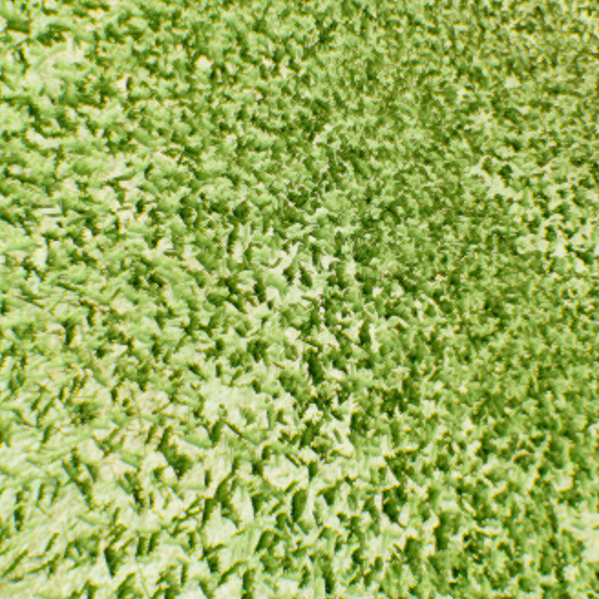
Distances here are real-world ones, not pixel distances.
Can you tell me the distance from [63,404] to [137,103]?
174 centimetres

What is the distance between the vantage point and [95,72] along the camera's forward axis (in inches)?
125

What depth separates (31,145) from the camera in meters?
2.80

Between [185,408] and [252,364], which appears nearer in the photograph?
[185,408]

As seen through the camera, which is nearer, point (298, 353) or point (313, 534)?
point (313, 534)

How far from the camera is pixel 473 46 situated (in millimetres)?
6200

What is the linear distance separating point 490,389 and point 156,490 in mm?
2350

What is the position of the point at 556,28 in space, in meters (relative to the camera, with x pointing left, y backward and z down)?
(-3.92, -8.24, -4.14)

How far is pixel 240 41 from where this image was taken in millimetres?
3976

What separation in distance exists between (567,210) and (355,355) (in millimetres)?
3575

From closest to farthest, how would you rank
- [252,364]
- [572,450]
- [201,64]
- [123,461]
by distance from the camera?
[123,461], [252,364], [201,64], [572,450]

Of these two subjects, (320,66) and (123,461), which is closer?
(123,461)

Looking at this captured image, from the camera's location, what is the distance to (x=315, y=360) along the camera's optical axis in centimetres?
324

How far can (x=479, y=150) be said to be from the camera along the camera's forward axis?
5.24m

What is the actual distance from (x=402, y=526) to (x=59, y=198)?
238 centimetres

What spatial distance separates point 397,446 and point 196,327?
4.28 feet

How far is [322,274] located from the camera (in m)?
3.52

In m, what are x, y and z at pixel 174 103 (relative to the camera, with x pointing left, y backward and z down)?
(0.75, -3.46, -1.20)

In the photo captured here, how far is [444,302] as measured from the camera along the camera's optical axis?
4099 millimetres

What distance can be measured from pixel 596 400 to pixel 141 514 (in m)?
3.65

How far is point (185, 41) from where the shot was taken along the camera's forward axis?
3.68 meters

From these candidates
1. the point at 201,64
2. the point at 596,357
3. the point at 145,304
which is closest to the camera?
the point at 145,304

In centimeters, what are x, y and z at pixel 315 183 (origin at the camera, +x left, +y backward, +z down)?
(-11, -383, -79)
